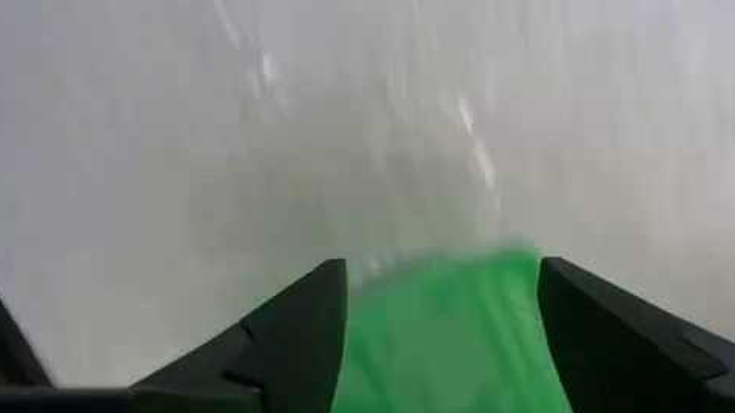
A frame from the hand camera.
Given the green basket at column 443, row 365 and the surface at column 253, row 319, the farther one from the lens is the green basket at column 443, row 365.
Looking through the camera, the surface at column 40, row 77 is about 17 centimetres away.
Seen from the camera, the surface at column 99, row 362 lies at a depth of 19 centimetres.
